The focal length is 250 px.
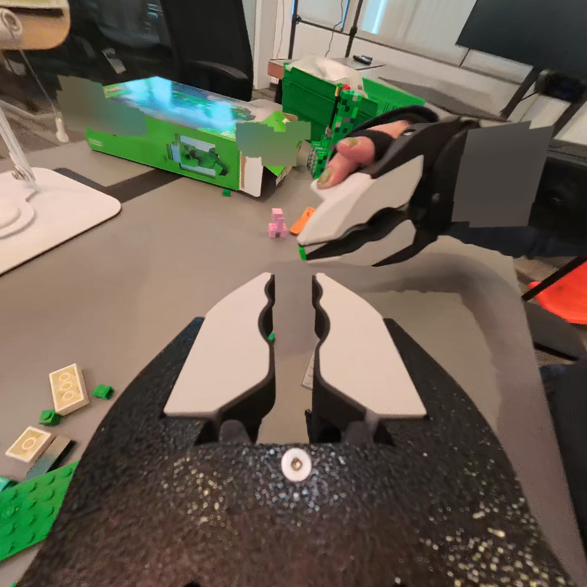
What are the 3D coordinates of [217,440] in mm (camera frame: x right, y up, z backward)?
(-20, -39, -66)

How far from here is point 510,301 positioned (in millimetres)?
357

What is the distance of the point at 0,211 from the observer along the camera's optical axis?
0.277 metres

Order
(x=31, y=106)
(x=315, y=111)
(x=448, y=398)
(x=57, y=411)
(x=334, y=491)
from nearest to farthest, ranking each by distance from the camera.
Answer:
(x=334, y=491) → (x=448, y=398) → (x=57, y=411) → (x=315, y=111) → (x=31, y=106)

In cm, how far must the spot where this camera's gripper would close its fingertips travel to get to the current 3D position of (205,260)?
19.5

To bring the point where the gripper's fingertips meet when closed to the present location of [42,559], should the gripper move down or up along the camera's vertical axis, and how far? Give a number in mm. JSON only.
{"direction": "down", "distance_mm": 53}

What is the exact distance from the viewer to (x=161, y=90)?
0.448m

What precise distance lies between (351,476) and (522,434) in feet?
0.949

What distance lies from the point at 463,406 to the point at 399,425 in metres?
0.019

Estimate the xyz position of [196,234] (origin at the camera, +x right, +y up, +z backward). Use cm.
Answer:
(-13.0, 8.0, -33.1)

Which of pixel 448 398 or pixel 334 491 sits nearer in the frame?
pixel 334 491

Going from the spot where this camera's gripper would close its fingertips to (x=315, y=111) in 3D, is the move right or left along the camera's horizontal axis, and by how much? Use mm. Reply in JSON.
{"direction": "right", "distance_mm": 52}

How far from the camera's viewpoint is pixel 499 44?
1.829m

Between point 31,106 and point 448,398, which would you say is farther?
point 31,106

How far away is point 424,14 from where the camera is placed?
2792mm

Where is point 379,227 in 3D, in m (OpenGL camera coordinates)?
(0.062, 0.048, -0.178)

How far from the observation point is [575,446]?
22.8 centimetres

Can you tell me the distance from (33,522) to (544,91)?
325.4 cm

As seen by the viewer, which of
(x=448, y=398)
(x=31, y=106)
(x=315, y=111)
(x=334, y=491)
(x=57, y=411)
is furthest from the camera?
(x=31, y=106)

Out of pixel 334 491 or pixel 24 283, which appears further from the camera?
pixel 24 283

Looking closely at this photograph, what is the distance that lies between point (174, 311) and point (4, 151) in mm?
2241

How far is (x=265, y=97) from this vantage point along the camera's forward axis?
130.69 inches

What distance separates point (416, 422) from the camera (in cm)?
6.2

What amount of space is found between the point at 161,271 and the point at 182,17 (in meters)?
1.226

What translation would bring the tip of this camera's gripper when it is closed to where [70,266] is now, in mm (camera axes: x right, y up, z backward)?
(-237, 20, -118)

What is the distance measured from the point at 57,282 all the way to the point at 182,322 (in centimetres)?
13.3

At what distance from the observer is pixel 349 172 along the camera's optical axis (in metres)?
0.171
